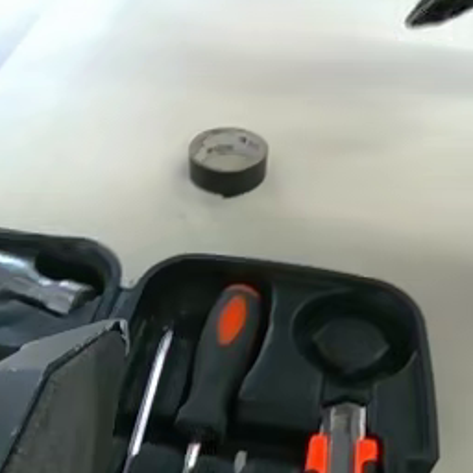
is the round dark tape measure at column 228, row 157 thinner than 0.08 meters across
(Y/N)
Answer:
Y
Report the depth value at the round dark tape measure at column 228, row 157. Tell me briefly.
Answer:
0.450 meters from the camera.
